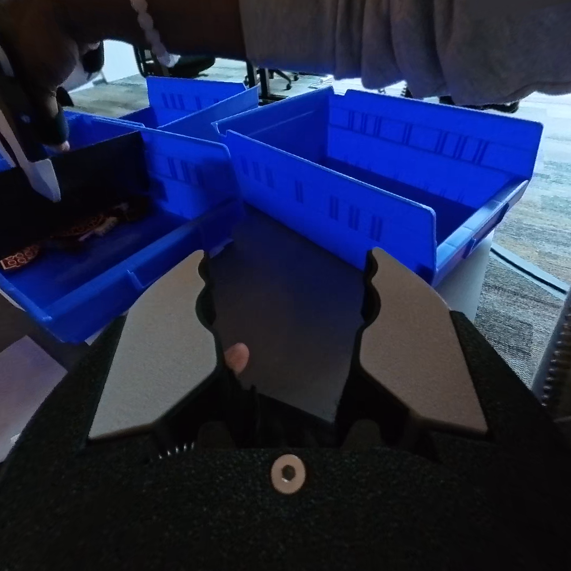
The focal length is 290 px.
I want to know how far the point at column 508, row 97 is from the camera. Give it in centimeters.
Depth: 18.1 cm.
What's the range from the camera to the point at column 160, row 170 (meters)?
Looks like 0.358 m.
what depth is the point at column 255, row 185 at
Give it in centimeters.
Depth: 34.8 cm.
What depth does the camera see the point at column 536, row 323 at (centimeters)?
Depth: 102.0 cm.
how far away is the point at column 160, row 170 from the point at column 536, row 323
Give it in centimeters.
Just about 124.9 cm.
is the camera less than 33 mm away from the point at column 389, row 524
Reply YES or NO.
NO
